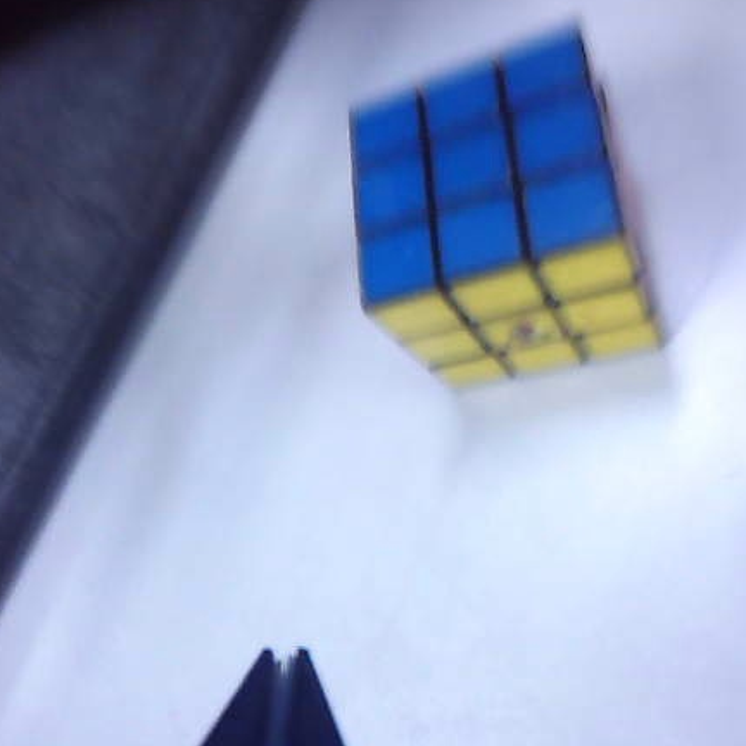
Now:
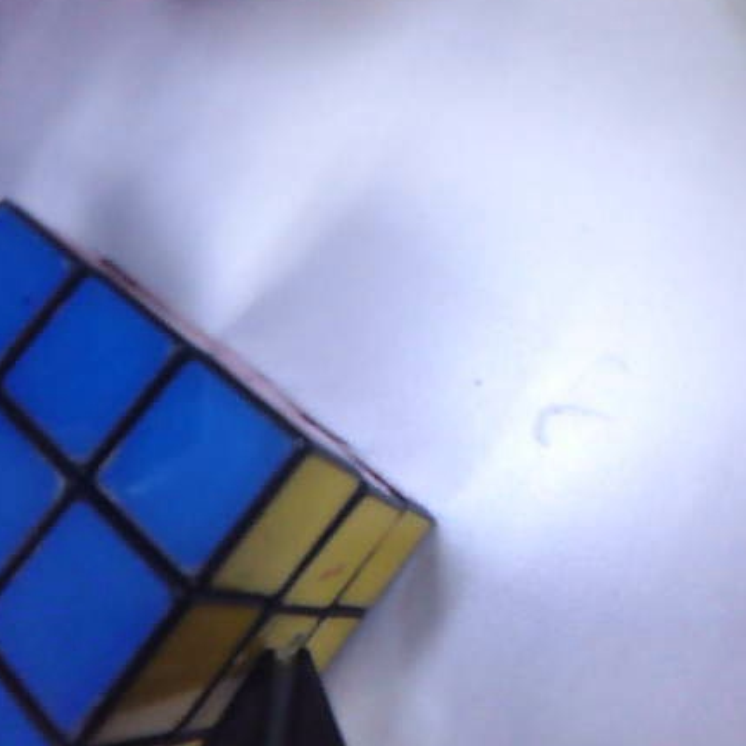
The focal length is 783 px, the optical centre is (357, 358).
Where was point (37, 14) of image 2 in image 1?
out of view
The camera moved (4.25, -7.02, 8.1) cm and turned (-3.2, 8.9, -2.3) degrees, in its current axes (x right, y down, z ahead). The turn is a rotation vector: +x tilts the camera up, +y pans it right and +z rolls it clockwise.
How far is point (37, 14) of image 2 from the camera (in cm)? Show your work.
In image 1: out of view, so can't triangulate
Depth ≈ 20.2 cm
